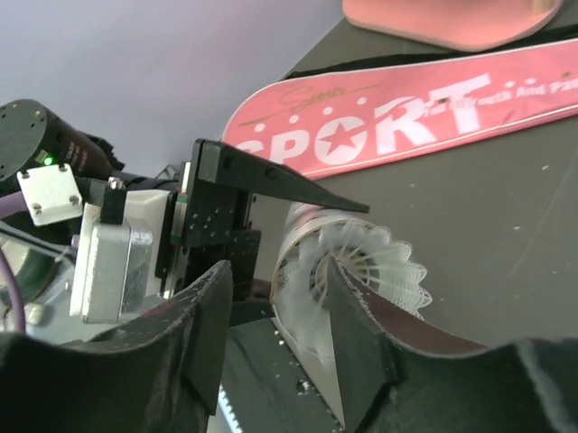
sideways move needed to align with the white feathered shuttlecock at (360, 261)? 38 millimeters right.
